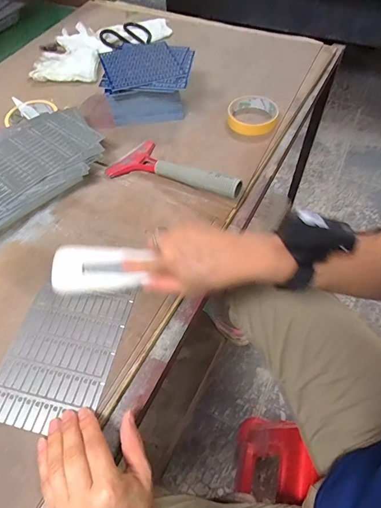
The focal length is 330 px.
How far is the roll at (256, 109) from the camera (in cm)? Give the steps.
Edges: (227, 116), (279, 116)
Physical span ≈ 9.0 cm
Span in pixels = 279 − 227 = 52 px
Depth = focal length × physical span ÷ span in pixels = 330 × 9.0 ÷ 52 = 57.1 cm
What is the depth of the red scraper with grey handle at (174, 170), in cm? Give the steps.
Edges: (108, 167), (241, 190)
Physical span ≈ 20.2 cm
Span in pixels = √((241 − 108)² + (190 − 167)²) = 135 px
Depth = focal length × physical span ÷ span in pixels = 330 × 20.2 ÷ 135 = 49.4 cm
